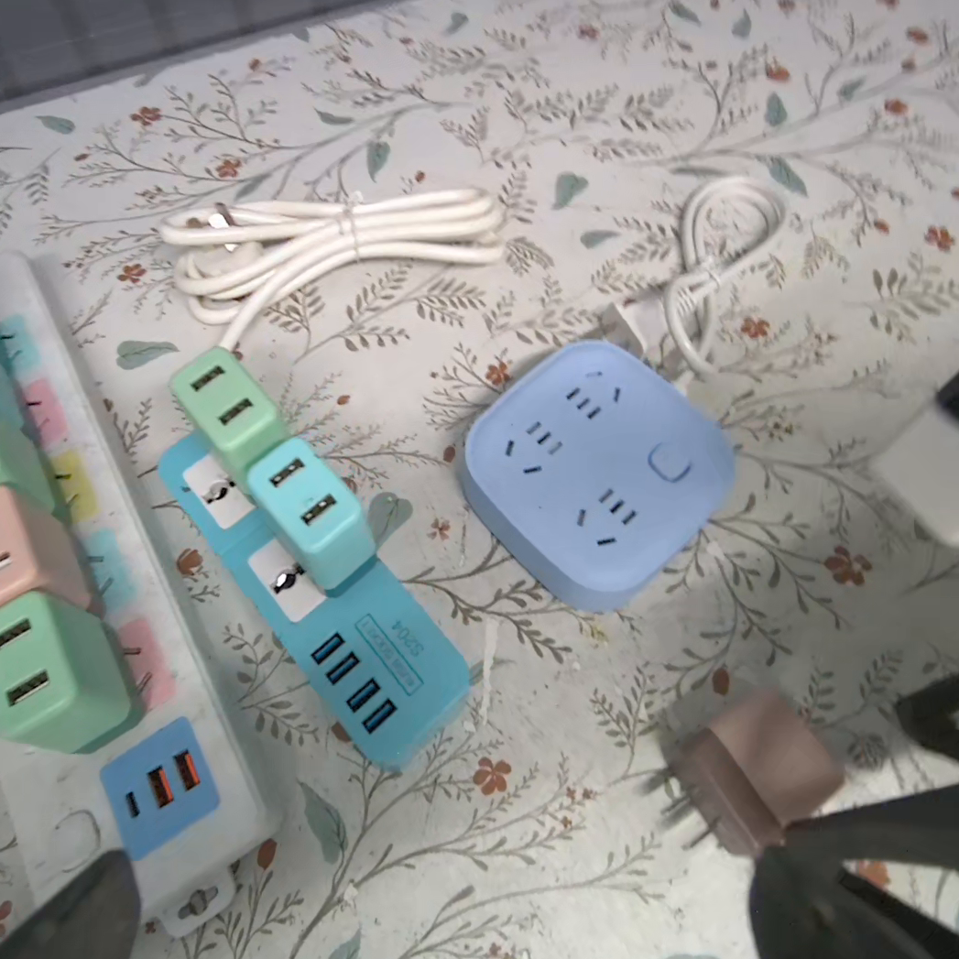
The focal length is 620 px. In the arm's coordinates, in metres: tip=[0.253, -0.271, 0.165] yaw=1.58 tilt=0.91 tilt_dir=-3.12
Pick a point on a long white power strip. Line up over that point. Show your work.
Long white power strip: pixel (66, 822)
Spot straight below the gripper: (446, 864)
Error right in the picture ~ -0.131 m
Error up in the picture ~ 0.014 m
Picture right, in the arm's axes = (cos(yaw), sin(yaw)) = (cos(1.58), sin(1.58)) = (-0.009, 1.000)
Picture up, in the arm's axes = (-sin(yaw), cos(yaw)) = (-1.000, -0.009)
Move = error right * picture right + error up * picture up = -0.131 * (-0.009, 1.000) + 0.014 * (-1.000, -0.009) = (-0.013, -0.131) m
Goal = tip + move = (0.253, -0.271) + (-0.013, -0.131) = (0.240, -0.402) m
Distance to move = sqrt((-0.013)**2 + (-0.131)**2) = 0.132 m
Lined up already (within 0.02 m)? 0.132 >= 0.02, so no
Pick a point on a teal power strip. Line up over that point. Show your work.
Teal power strip: pixel (383, 666)
Spot straight below the gripper: (446, 864)
Error right in the picture ~ -0.022 m
Error up in the picture ~ 0.063 m
Picture right, in the arm's axes = (cos(yaw), sin(yaw)) = (cos(1.58), sin(1.58)) = (-0.009, 1.000)
Picture up, in the arm's axes = (-sin(yaw), cos(yaw)) = (-1.000, -0.009)
Move = error right * picture right + error up * picture up = -0.022 * (-0.009, 1.000) + 0.063 * (-1.000, -0.009) = (-0.063, -0.023) m
Goal = tip + move = (0.253, -0.271) + (-0.063, -0.023) = (0.190, -0.294) m
Distance to move = sqrt((-0.063)**2 + (-0.023)**2) = 0.067 m
Lined up already (within 0.02 m)? 0.067 >= 0.02, so no
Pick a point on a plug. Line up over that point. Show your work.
Plug: pixel (316, 514)
Spot straight below the gripper: (446, 864)
Error right in the picture ~ -0.042 m
Error up in the picture ~ 0.100 m
Picture right, in the arm's axes = (cos(yaw), sin(yaw)) = (cos(1.58), sin(1.58)) = (-0.009, 1.000)
Picture up, in the arm's axes = (-sin(yaw), cos(yaw)) = (-1.000, -0.009)
Move = error right * picture right + error up * picture up = -0.042 * (-0.009, 1.000) + 0.100 * (-1.000, -0.009) = (-0.100, -0.043) m
Goal = tip + move = (0.253, -0.271) + (-0.100, -0.043) = (0.153, -0.314) m
Distance to move = sqrt((-0.100)**2 + (-0.043)**2) = 0.109 m
Lined up already (within 0.02 m)? 0.109 >= 0.02, so no
